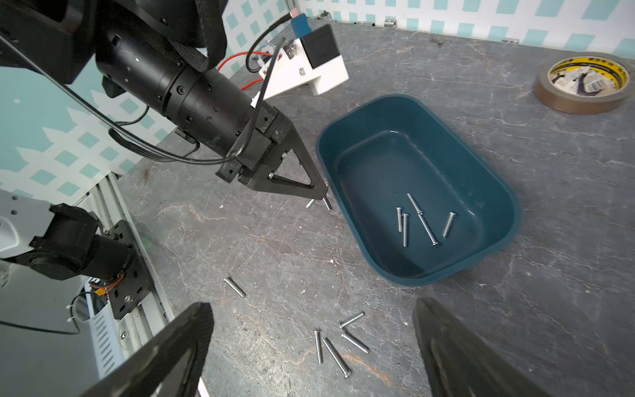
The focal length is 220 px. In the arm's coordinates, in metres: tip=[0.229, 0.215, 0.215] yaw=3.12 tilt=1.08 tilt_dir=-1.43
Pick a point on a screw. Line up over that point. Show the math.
Screw: at (342, 366)
Where the gripper would land: (362, 340)
Offset right in the image ≈ -0.025 m
Offset up in the image ≈ -0.023 m
Image right, in the arm's axes = (cos(yaw), sin(yaw)) = (cos(3.12), sin(3.12)) = (-1.000, 0.022)
Image up, in the arm's axes = (-sin(yaw), cos(yaw)) = (-0.022, -1.000)
Move = offset right · image right + offset up · image up = -0.025 · (-1.000, 0.022) + (-0.023) · (-0.022, -1.000) = (0.026, 0.022) m
New position = tip + move = (0.229, 0.215) + (0.026, 0.022) = (0.255, 0.237) m
Length of the move = √(0.026² + 0.022²) = 0.034 m
Lined up to begin with (within 0.02 m)? 0.034 ≥ 0.02, so no
